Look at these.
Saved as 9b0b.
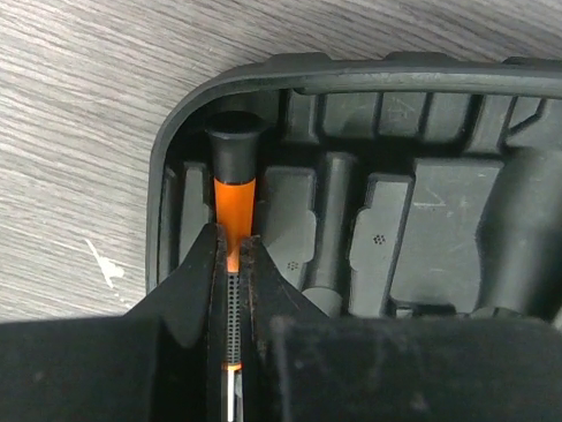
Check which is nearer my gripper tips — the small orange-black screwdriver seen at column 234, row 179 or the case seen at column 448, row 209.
small orange-black screwdriver
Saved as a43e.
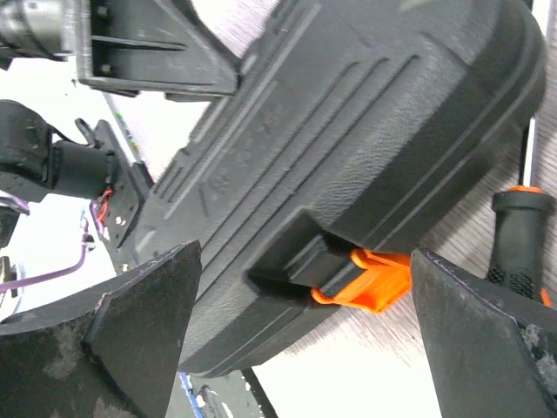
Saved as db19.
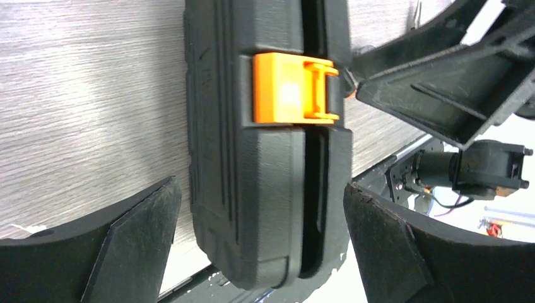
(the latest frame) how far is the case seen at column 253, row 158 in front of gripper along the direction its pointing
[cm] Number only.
0.8
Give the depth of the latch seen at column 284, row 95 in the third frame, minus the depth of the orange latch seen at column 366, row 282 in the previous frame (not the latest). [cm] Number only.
-3.6
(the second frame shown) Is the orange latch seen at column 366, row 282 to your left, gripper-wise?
no
